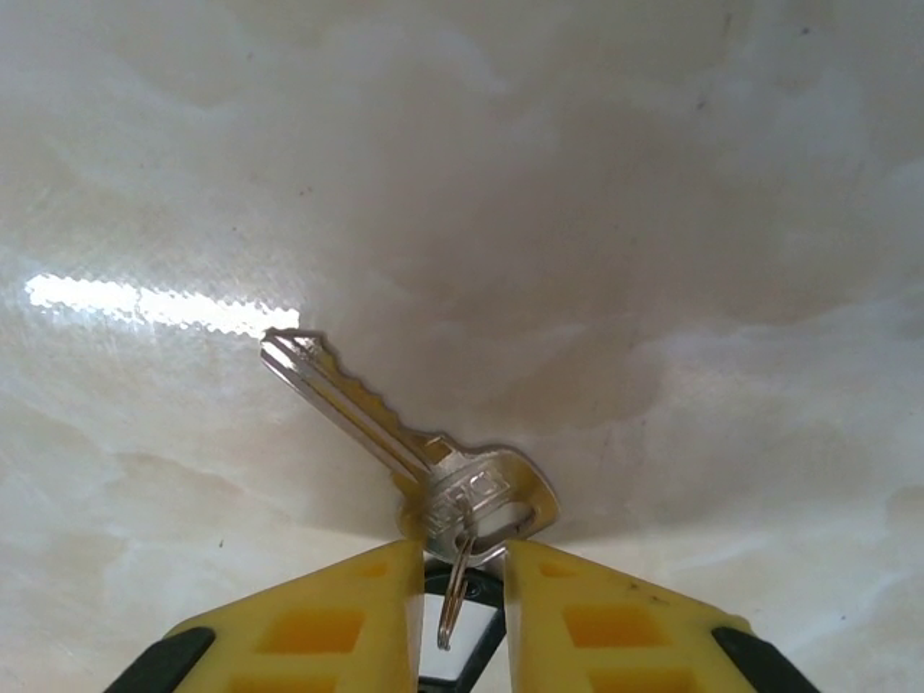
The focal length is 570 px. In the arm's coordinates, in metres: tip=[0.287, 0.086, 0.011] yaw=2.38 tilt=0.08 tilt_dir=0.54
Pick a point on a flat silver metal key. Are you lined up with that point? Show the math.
Flat silver metal key: pixel (363, 412)
Where the gripper would land: (466, 545)
Gap right in the image ≈ -0.016 m
Gap up in the image ≈ 0.028 m
Image right, in the arm's axes = (cos(yaw), sin(yaw)) = (cos(2.38), sin(2.38)) = (-0.724, 0.690)
Image up, in the arm's axes = (-sin(yaw), cos(yaw)) = (-0.690, -0.724)
Move = gap right × image right + gap up × image up = -0.016 × (-0.724, 0.690) + 0.028 × (-0.690, -0.724) = (-0.008, -0.031) m
New position = tip + move = (0.287, 0.086) + (-0.008, -0.031) = (0.279, 0.055) m
Distance to move = √((-0.008)² + (-0.031)²) = 0.032 m
Lined up (within 0.02 m)? 0.032 ≥ 0.02, so no
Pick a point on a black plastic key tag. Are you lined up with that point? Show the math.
Black plastic key tag: pixel (459, 650)
Where the gripper would land: (466, 545)
Gap right in the image ≈ -0.002 m
Gap up in the image ≈ -0.032 m
Image right, in the arm's axes = (cos(yaw), sin(yaw)) = (cos(2.38), sin(2.38)) = (-0.724, 0.690)
Image up, in the arm's axes = (-sin(yaw), cos(yaw)) = (-0.690, -0.724)
Move = gap right × image right + gap up × image up = -0.002 × (-0.724, 0.690) + (-0.032) × (-0.690, -0.724) = (0.024, 0.022) m
New position = tip + move = (0.287, 0.086) + (0.024, 0.022) = (0.311, 0.108) m
Distance to move = √(0.024² + 0.022²) = 0.033 m
Lined up (within 0.02 m)? 0.033 ≥ 0.02, so no
